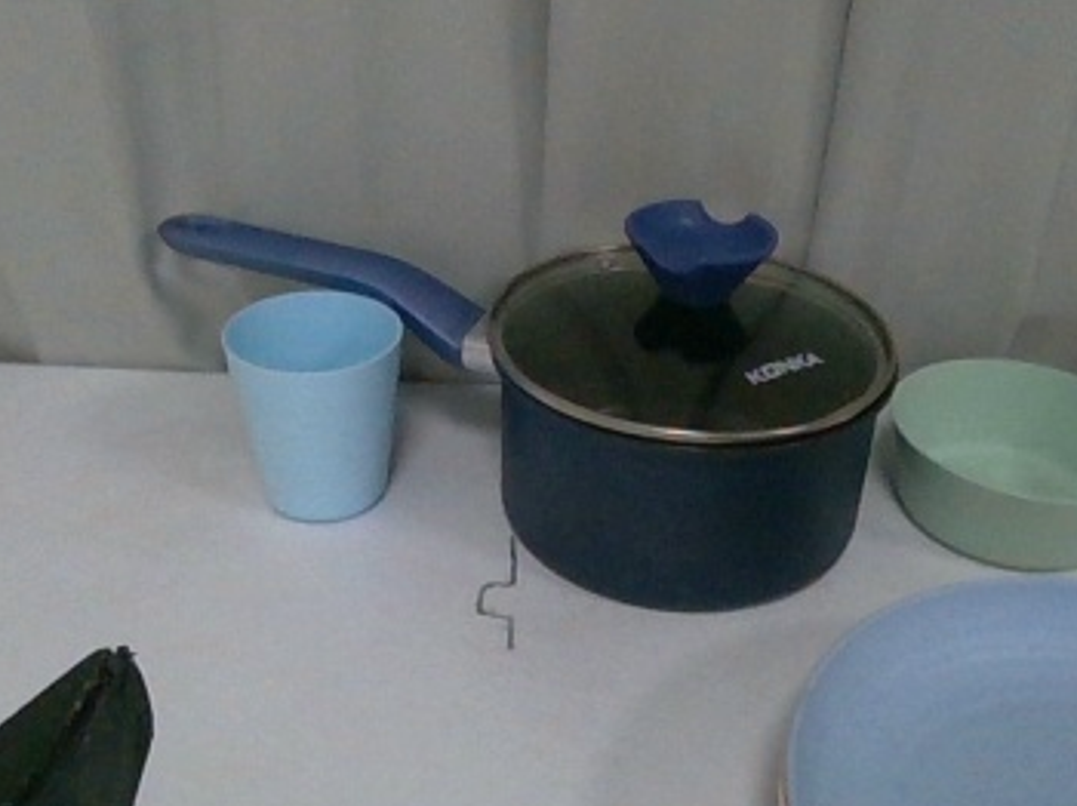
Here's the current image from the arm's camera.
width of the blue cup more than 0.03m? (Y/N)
Y.
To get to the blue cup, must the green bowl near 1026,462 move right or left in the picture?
Left.
